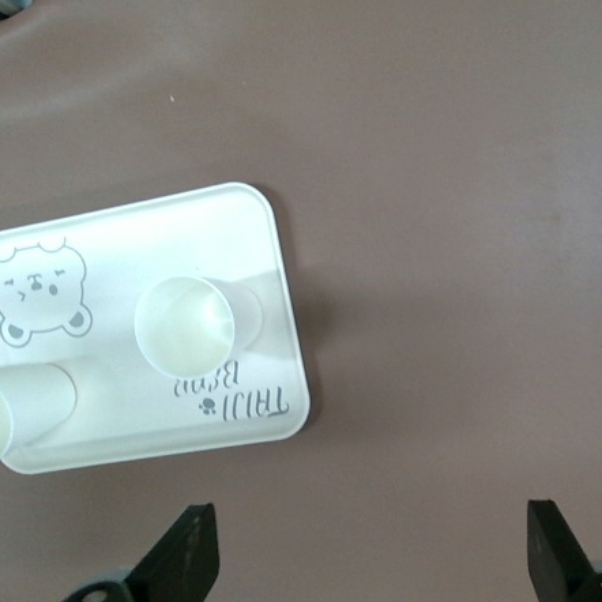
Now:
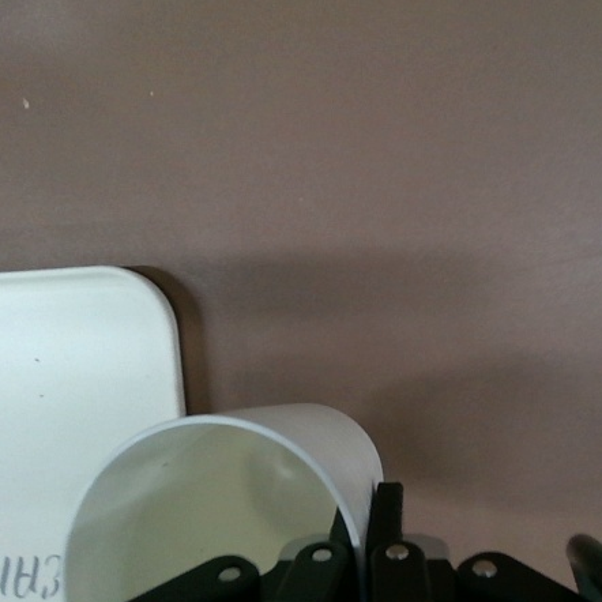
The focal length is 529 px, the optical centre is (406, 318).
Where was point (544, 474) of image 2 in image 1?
[496, 277]
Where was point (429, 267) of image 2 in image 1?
[418, 165]
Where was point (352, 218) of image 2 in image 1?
[371, 142]
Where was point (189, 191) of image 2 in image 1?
[276, 137]
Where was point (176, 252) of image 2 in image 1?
[271, 174]
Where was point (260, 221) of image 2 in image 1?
[319, 150]
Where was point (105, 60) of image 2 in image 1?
[221, 68]
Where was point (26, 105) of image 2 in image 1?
[172, 100]
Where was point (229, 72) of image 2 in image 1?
[293, 67]
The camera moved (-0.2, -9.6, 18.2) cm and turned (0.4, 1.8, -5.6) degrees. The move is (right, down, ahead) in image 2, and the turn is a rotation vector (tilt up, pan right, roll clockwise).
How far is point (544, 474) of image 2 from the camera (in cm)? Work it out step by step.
Same point in image 1: (496, 277)
Lens distortion: small
Without the rotation = (496, 277) rotated by (-0.4, -1.8, 5.6) degrees = (482, 289)
Shift in y = 289 - 474 = -185 px
Pixels from centre = 289 - 318 = -29 px
Depth = (focal length × move down - pixels from centre × move ahead) / shift = (529 × (-9.6) - (-29) × 18.2) / (-185) = (-5078.4 - (-527.8)) / (-185) = -4550.6 / (-185) = 24.6 cm
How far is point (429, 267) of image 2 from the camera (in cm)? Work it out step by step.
Same point in image 1: (418, 165)
Lens distortion: small
Without the rotation = (418, 165) rotated by (-0.4, -1.8, 5.6) degrees = (416, 170)
Shift in y = 170 - 267 = -97 px
Pixels from centre = 170 - 318 = -148 px
Depth = (focal length × move down - pixels from centre × move ahead) / shift = (529 × (-9.6) - (-148) × 18.2) / (-97) = (-5078.4 - (-2693.6)) / (-97) = -2384.8 / (-97) = 24.6 cm
